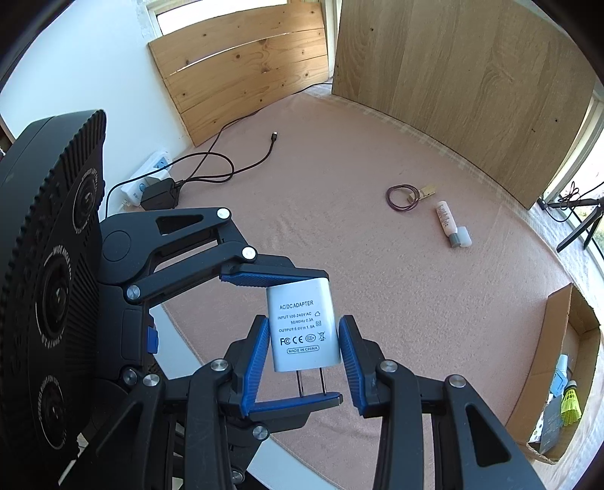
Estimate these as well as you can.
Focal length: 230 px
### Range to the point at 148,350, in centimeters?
around 8.1 cm

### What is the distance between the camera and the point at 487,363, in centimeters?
around 21.1 cm

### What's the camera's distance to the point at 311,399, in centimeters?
around 10.3 cm

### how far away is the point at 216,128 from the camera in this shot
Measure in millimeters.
around 434 mm

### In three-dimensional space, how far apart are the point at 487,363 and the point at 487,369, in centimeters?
around 0.8 cm

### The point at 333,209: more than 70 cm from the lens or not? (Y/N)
N

